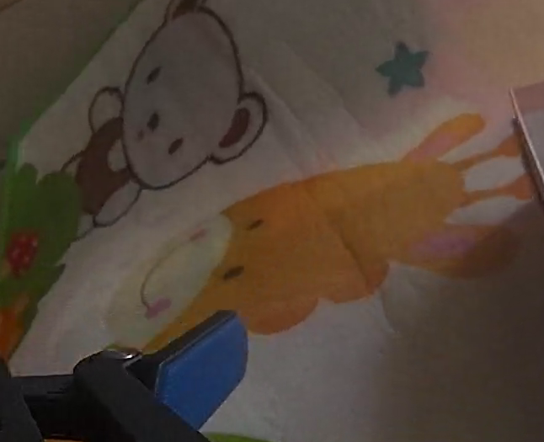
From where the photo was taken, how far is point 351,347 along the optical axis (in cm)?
29.0

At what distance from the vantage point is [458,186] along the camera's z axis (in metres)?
0.362

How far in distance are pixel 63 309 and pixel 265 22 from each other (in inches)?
12.14

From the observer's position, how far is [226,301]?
0.362 metres

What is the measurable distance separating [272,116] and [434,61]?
0.155 m

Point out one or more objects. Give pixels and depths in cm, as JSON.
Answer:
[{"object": "play mat", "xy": [340, 114], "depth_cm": 50.9}]

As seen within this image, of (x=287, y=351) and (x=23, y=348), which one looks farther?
(x=23, y=348)

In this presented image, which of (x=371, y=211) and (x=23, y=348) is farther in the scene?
(x=23, y=348)

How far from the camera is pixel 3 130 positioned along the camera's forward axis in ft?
3.831

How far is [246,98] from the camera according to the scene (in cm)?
57.2

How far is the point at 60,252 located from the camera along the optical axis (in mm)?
652

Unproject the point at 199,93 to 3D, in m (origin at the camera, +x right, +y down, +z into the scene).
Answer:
(-0.074, -0.123, 0.608)

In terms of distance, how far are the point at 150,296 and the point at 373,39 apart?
269mm

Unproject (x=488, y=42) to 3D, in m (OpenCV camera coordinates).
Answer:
(0.161, -0.135, 0.440)

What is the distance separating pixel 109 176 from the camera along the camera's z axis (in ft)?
2.165

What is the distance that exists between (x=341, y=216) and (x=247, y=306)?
8.8cm

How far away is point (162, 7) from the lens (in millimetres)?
657

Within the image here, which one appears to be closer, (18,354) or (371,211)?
(371,211)
